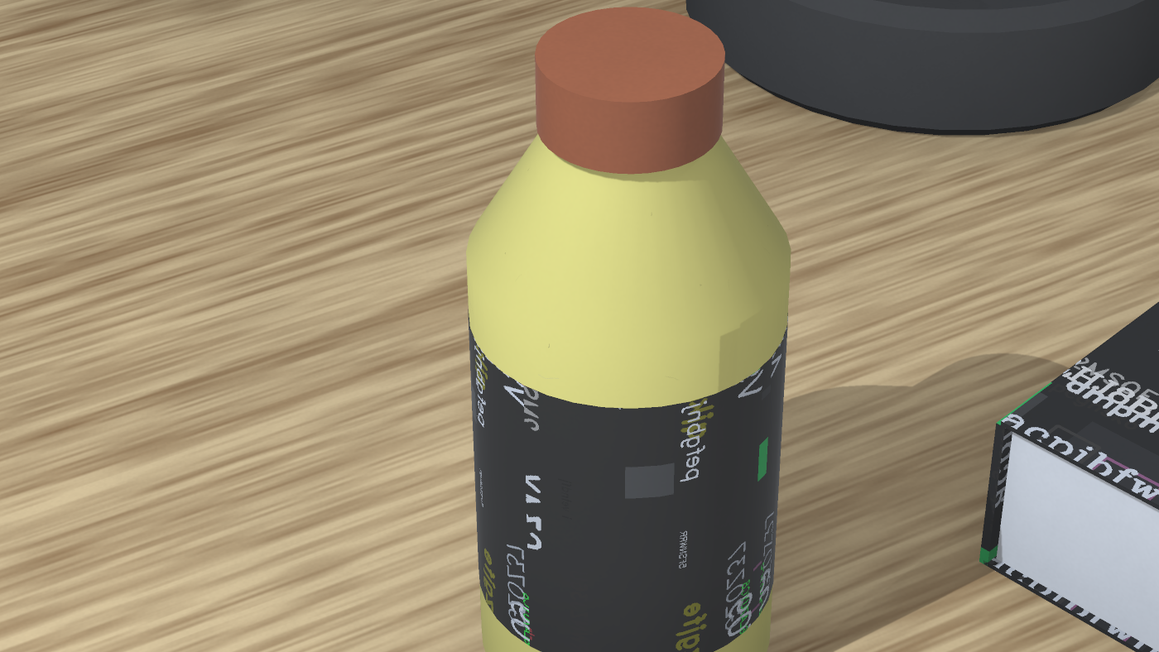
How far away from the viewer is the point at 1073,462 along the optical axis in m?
0.438

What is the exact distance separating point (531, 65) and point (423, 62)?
28mm

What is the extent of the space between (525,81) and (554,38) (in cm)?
23.2

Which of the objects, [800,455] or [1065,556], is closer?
[1065,556]

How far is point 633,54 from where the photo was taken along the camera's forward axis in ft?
1.250

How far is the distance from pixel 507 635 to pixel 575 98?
110 millimetres

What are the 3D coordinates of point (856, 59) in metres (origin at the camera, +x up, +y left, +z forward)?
(0.064, -0.067, 0.584)

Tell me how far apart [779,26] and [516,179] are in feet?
0.698

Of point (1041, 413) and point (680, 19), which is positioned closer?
point (680, 19)

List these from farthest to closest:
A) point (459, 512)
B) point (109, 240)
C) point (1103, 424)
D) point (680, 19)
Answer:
1. point (109, 240)
2. point (459, 512)
3. point (1103, 424)
4. point (680, 19)

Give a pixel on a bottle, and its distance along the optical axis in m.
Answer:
(627, 357), 0.383 m

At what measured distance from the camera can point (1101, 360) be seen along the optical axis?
462 mm

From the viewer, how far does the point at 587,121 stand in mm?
373

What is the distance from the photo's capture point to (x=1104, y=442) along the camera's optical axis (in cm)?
44.2

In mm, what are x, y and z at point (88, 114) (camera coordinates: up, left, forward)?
(53, 123, 604)

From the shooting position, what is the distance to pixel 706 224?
1.258 ft

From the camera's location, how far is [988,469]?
0.491m

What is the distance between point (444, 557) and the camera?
0.470 meters
